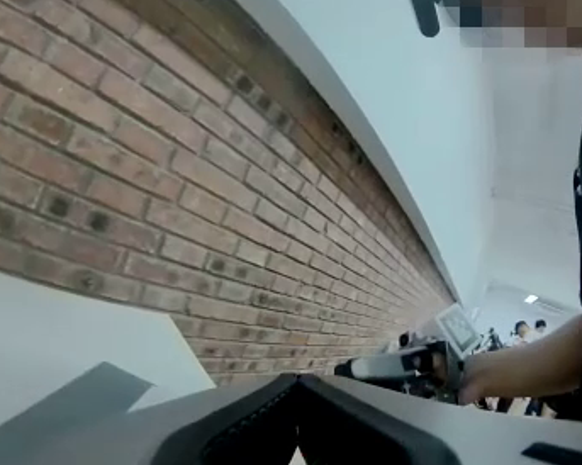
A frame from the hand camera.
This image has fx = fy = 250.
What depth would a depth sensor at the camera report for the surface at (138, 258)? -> The surface at (138, 258) sits 48.6 centimetres from the camera.
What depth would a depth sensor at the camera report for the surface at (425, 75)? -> The surface at (425, 75) sits 86.3 centimetres from the camera.
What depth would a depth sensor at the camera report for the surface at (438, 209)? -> The surface at (438, 209) sits 129.1 centimetres from the camera.
